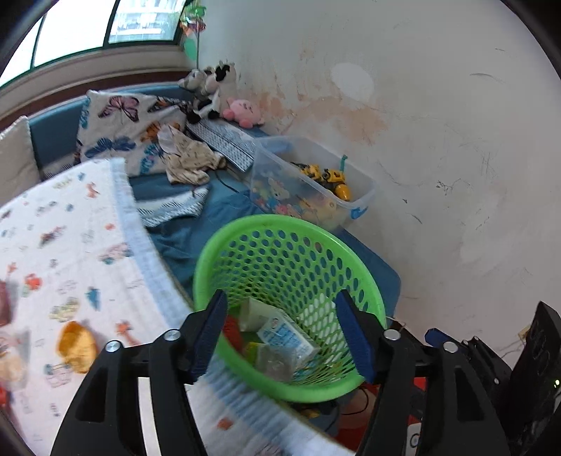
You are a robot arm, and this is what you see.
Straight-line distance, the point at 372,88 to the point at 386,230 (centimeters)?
57.9 centimeters
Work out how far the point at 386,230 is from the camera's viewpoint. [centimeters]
82.4 centimeters
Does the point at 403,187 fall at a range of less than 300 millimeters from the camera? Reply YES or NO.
NO
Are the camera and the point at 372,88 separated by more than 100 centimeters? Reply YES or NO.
NO
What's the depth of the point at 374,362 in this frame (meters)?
0.063 meters
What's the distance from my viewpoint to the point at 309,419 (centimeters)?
36.3 centimeters
